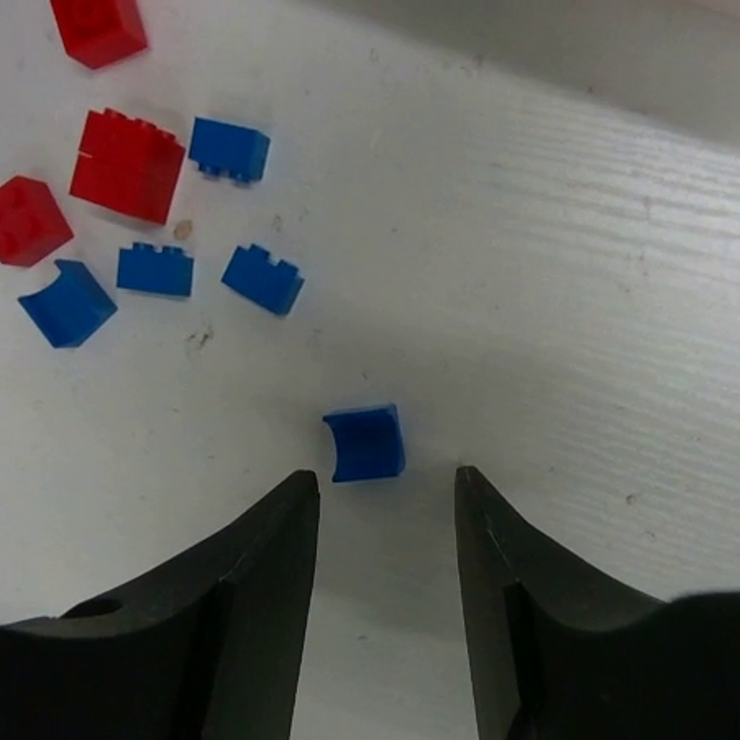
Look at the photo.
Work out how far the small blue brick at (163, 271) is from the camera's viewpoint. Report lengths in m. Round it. The small blue brick at (163, 271) sits about 0.15 metres away.
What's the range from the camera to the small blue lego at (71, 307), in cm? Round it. Approximately 16 centimetres.
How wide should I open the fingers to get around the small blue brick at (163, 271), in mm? I'd say 10 millimetres.
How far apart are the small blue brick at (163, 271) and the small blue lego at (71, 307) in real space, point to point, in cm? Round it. I get 3 centimetres.
